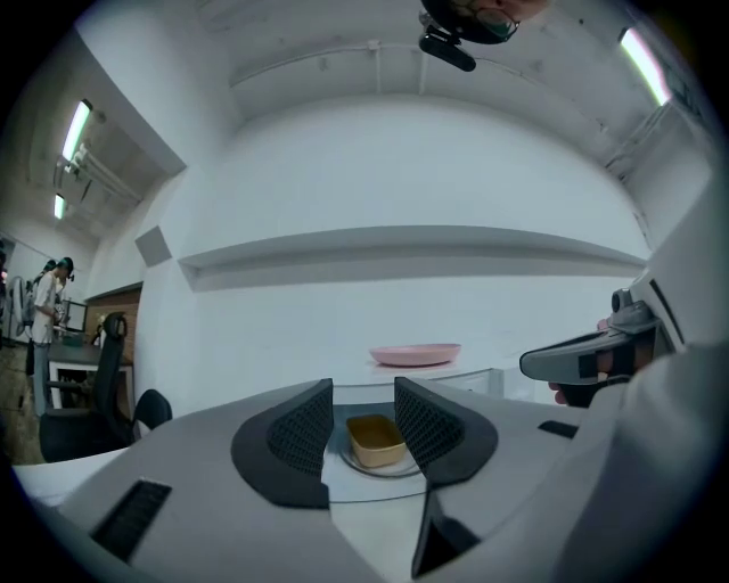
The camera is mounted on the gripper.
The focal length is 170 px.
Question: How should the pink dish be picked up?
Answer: Grip it gently by the rim.

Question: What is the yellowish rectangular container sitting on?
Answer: The yellowish container is sitting on a round, pale plate.

Question: Which one is more in the foreground, the container at pixel (x=375, y=441) or point (x=422, y=402)?
Answer: point (x=422, y=402)

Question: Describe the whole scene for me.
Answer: A gripper with dark textured fingers is in the foreground of a white-walled room, with dishes on a white surface ahead of it. Another gripper is held in a hand on the right. On the left, people are standing near a desk and dark chairs, with bright lights overhead.

